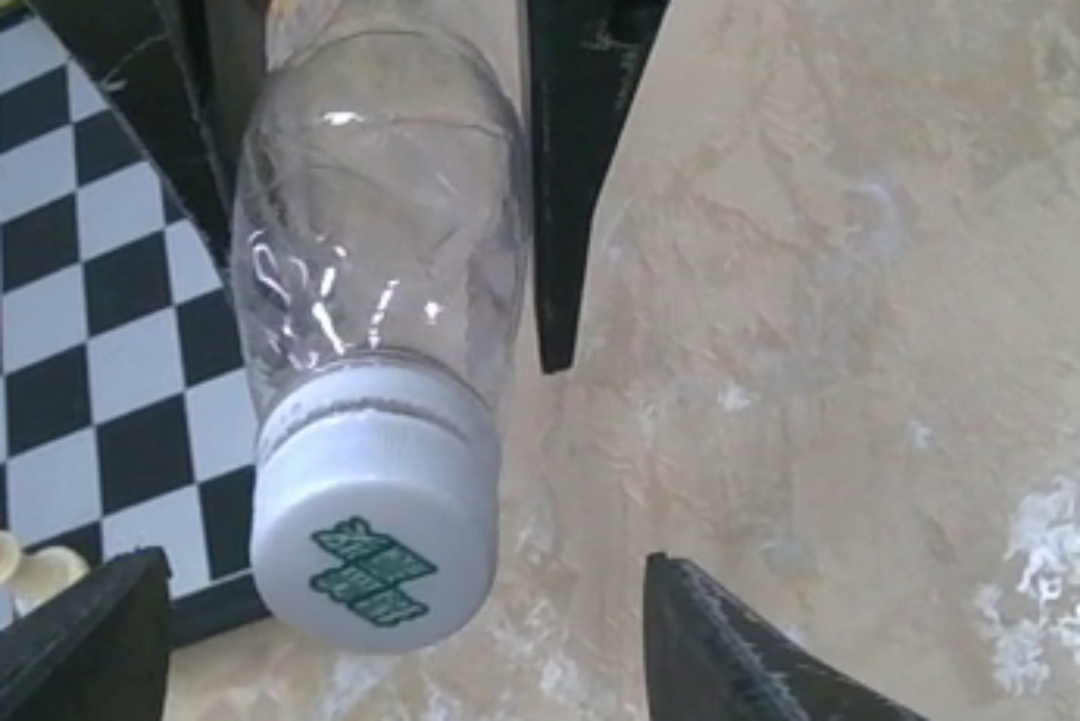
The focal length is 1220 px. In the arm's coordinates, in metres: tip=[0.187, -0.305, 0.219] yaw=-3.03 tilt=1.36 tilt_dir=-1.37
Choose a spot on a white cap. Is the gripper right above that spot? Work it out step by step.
White cap: pixel (376, 457)
Going straight down, the gripper lands at: (402, 591)
Error right in the picture ≈ 0.004 m
Error up in the picture ≈ 0.011 m
Picture right, in the arm's axes = (cos(yaw), sin(yaw)) = (cos(-3.03), sin(-3.03)) = (-0.994, -0.111)
Picture up, in the arm's axes = (-sin(yaw), cos(yaw)) = (0.111, -0.994)
Move = error right * picture right + error up * picture up = 0.004 * (-0.994, -0.111) + 0.011 * (0.111, -0.994) = (-0.003, -0.011) m
Goal = tip + move = (0.187, -0.305) + (-0.003, -0.011) = (0.184, -0.316) m
Length of the move = sqrt((-0.003)^2 + (-0.011)^2) = 0.011 m
Lined up (within 0.02 m)? 0.011 < 0.02, so yes
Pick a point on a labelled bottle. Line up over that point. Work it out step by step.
Labelled bottle: pixel (376, 273)
Going straight down, the gripper lands at: (402, 591)
Error right in the picture ≈ -0.002 m
Error up in the picture ≈ 0.043 m
Picture right, in the arm's axes = (cos(yaw), sin(yaw)) = (cos(-3.03), sin(-3.03)) = (-0.994, -0.111)
Picture up, in the arm's axes = (-sin(yaw), cos(yaw)) = (0.111, -0.994)
Move = error right * picture right + error up * picture up = -0.002 * (-0.994, -0.111) + 0.043 * (0.111, -0.994) = (0.007, -0.043) m
Goal = tip + move = (0.187, -0.305) + (0.007, -0.043) = (0.194, -0.348) m
Length of the move = sqrt(0.007^2 + (-0.043)^2) = 0.044 m
Lined up to begin with (within 0.02 m)? 0.044 >= 0.02, so no
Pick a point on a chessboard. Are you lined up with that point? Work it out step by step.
Chessboard: pixel (17, 351)
Going straight down, the gripper lands at: (402, 591)
Error right in the picture ≈ -0.230 m
Error up in the picture ≈ 0.176 m
Picture right, in the arm's axes = (cos(yaw), sin(yaw)) = (cos(-3.03), sin(-3.03)) = (-0.994, -0.111)
Picture up, in the arm's axes = (-sin(yaw), cos(yaw)) = (0.111, -0.994)
Move = error right * picture right + error up * picture up = -0.230 * (-0.994, -0.111) + 0.176 * (0.111, -0.994) = (0.248, -0.149) m
Goal = tip + move = (0.187, -0.305) + (0.248, -0.149) = (0.435, -0.454) m
Length of the move = sqrt(0.248^2 + (-0.149)^2) = 0.289 m
Lined up (within 0.02 m)? 0.289 >= 0.02, so no
